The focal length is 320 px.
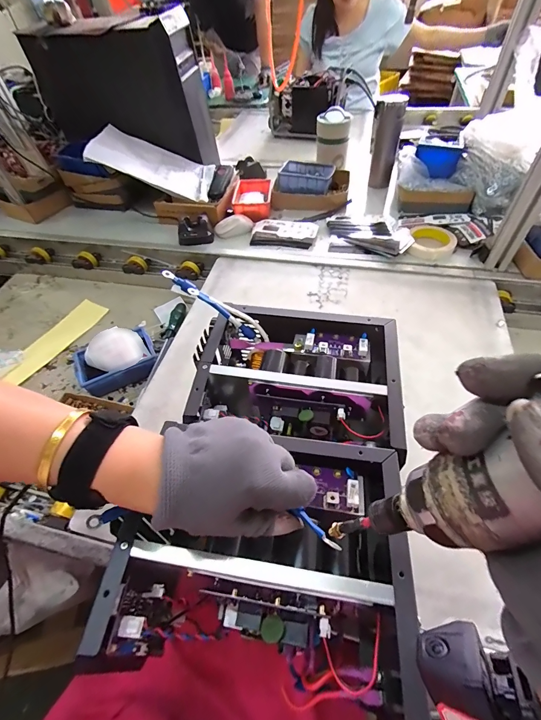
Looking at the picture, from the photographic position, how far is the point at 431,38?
4.565 feet

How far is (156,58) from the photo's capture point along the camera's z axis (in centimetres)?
86.6

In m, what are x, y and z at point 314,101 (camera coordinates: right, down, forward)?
(0.159, -0.934, 1.160)

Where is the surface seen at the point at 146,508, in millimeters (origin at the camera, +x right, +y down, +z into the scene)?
(-80, 96, 208)

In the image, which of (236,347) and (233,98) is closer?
(236,347)

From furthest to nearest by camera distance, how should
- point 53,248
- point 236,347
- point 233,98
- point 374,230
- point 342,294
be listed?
1. point 233,98
2. point 53,248
3. point 374,230
4. point 342,294
5. point 236,347

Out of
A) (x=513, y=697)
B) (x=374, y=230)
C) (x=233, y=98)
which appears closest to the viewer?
(x=513, y=697)

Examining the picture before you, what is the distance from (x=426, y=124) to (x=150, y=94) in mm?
1072

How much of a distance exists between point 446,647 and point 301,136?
4.305 feet

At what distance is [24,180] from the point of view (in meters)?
0.824

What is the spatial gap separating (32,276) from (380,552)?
101.4cm

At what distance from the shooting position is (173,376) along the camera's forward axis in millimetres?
566

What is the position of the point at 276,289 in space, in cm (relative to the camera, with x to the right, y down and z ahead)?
(1.2, -15.0, 68.2)

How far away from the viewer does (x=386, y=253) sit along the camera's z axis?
0.712m

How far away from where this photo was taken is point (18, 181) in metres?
0.821

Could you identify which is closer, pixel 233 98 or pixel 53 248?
pixel 53 248

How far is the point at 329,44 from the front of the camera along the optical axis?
54.47 inches

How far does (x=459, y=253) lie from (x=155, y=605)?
2.635 ft

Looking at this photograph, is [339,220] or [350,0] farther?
[350,0]

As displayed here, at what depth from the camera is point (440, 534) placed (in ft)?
0.471

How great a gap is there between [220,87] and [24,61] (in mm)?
781

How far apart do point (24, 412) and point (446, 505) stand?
0.794 feet

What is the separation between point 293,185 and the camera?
87.3 cm
